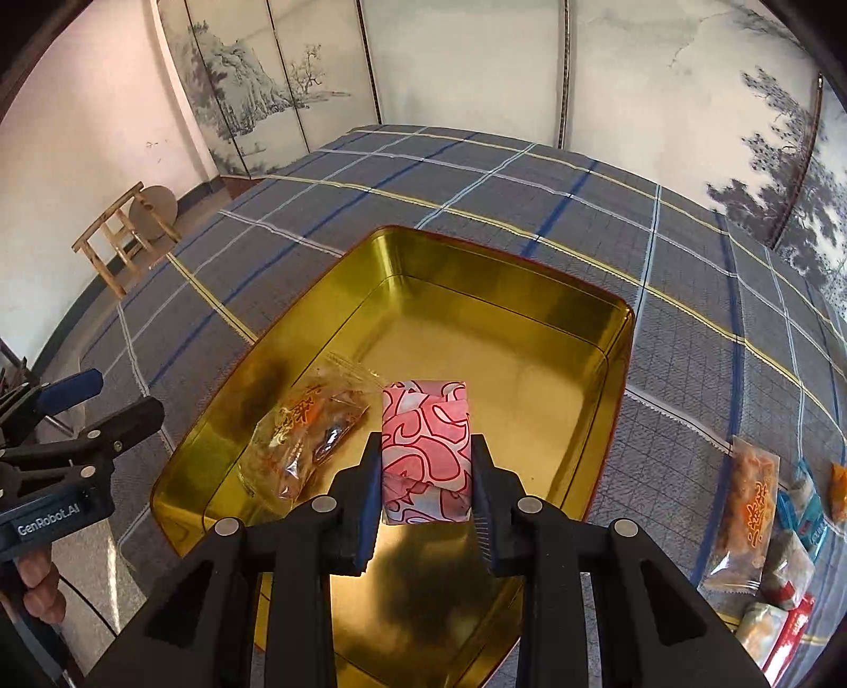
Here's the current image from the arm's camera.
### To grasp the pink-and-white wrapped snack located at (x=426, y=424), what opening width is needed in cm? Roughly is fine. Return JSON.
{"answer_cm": 3}

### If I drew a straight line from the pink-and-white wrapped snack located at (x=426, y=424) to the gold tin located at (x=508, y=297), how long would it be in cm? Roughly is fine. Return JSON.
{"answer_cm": 13}

